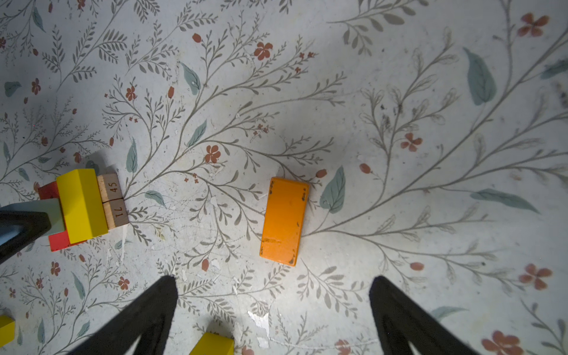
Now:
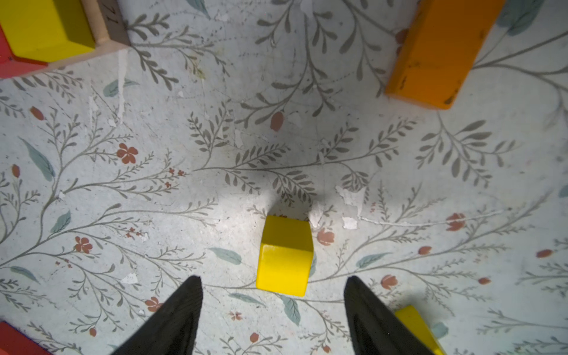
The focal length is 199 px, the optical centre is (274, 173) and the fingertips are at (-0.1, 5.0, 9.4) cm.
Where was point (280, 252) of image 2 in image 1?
out of view
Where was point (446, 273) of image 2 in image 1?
out of view
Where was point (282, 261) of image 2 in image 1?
out of view
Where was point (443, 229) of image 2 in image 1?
[335, 353]
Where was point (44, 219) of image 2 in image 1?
[75, 325]
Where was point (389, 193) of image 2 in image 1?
[286, 319]
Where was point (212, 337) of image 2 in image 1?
out of view
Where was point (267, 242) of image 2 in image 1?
out of view
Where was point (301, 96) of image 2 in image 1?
[217, 249]
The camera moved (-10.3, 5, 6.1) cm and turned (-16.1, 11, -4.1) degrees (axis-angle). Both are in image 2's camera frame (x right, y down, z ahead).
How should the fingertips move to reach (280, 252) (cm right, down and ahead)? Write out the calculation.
Same point in image 1: out of view, so can't triangulate
Depth by eye ≈ 10.9 cm
Right of the camera ≈ 0.3 cm
Down from the camera ≈ 4.1 cm
Offset = (right, down, depth) − fingertips = (0.3, 4.1, 10.9) − (-0.1, 5.0, 9.4) = (0.4, -0.9, 1.5) cm
If I closed now, would that point be between the fingertips? no
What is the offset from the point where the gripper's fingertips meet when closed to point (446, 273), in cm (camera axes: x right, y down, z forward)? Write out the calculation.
Same point in image 1: out of view, so can't triangulate
Depth by eye ≈ 13.7 cm
Right of the camera ≈ 11.9 cm
Down from the camera ≈ 6.5 cm
Offset = (right, down, depth) − fingertips = (11.9, 6.5, 13.7) − (-0.1, 5.0, 9.4) = (12.0, 1.5, 4.3) cm
If I closed now, would that point be between the fingertips? no
